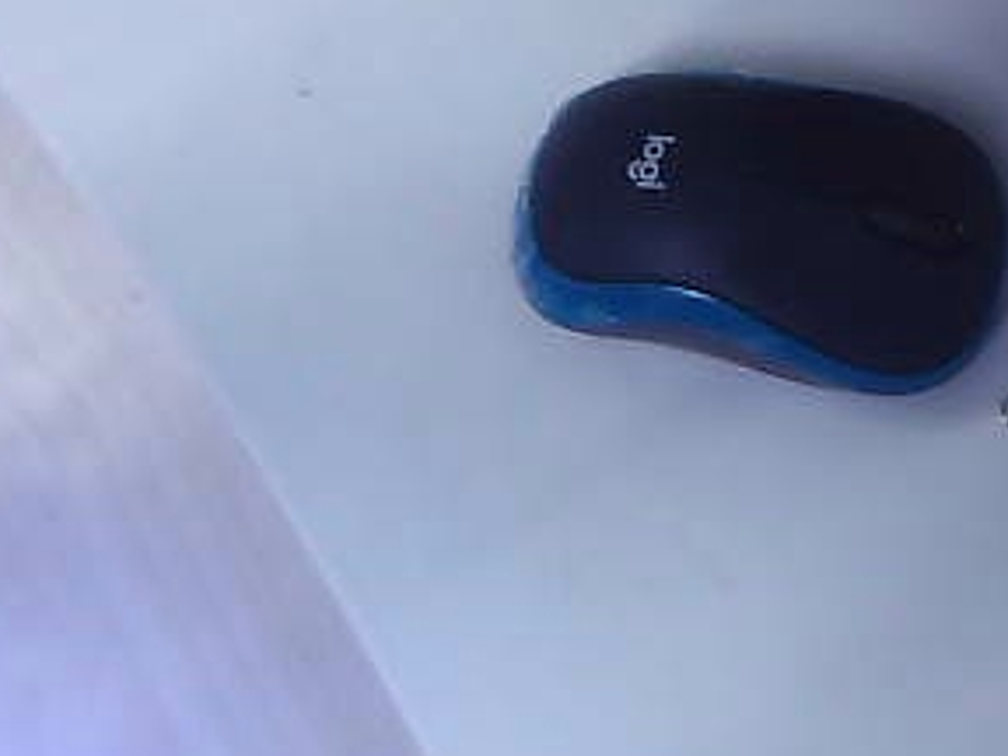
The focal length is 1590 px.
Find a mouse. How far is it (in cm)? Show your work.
Location: (803, 232)
Opposite edges: (527, 175), (1004, 271)
Apparent size = √((1004 - 527)² + (271 - 175)²) = 487 px
True size ≈ 9.3 cm
Distance from the camera = focal length · true size / apparent size = 1590 · 9.3 / 487 = 30.4 cm
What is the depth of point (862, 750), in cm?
29.2
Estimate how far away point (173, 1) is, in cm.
36.9
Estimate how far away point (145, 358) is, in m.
0.404
